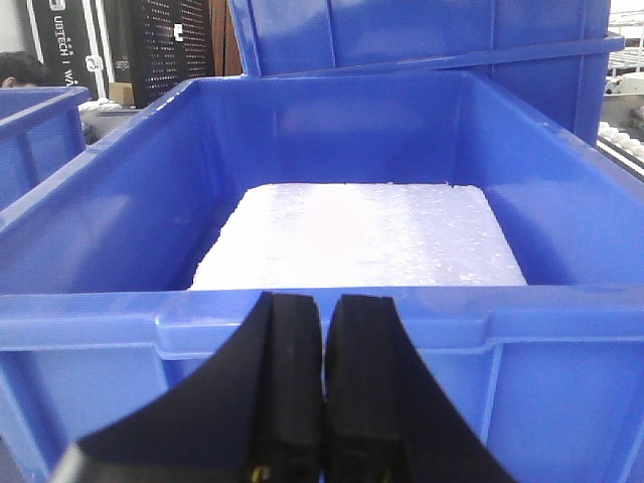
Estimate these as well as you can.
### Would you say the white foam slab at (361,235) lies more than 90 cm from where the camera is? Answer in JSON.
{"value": false}

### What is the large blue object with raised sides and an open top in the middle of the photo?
It is a blue storage bin.

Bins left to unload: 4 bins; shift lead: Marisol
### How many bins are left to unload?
4 bins

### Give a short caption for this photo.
Gripper facing an open blue bin

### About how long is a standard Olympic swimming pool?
50 metres

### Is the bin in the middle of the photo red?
No, the bin in the middle is blue.

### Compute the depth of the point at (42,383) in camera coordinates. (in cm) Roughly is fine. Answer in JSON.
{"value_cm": 21}

